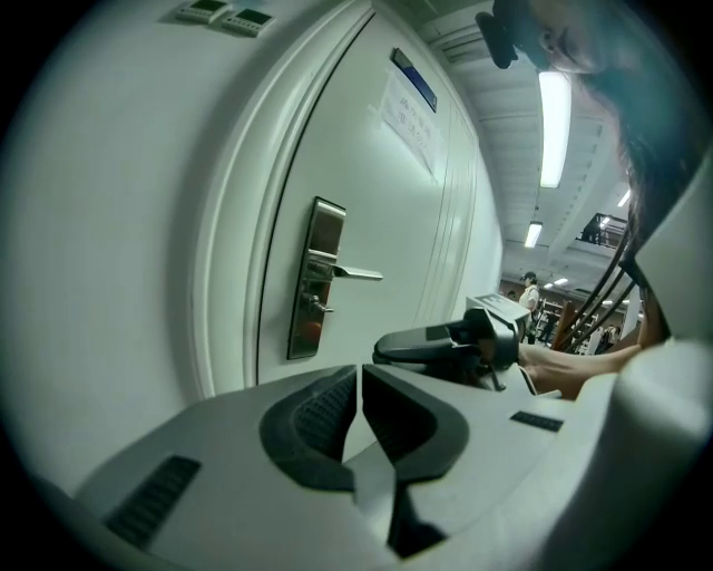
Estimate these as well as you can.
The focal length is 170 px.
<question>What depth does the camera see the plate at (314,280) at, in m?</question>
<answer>About 0.313 m</answer>
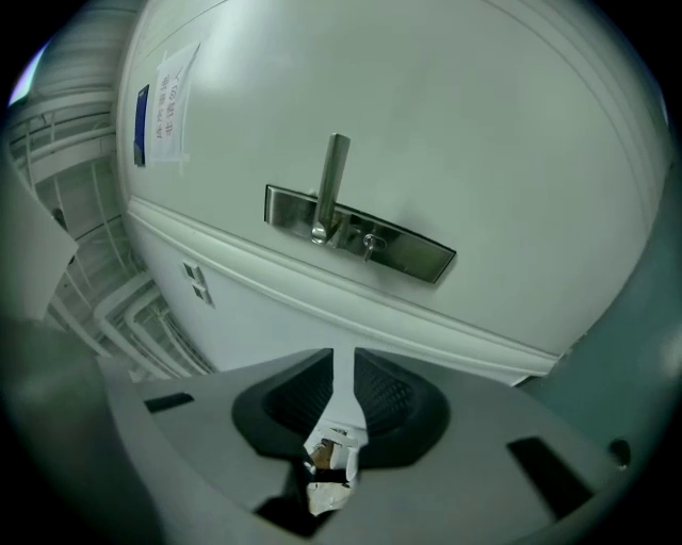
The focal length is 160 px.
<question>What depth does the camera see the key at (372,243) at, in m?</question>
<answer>About 0.248 m</answer>
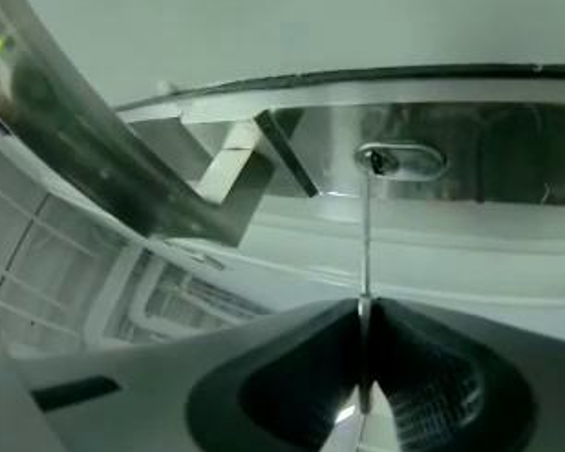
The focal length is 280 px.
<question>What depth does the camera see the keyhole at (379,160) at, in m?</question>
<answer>About 0.113 m</answer>
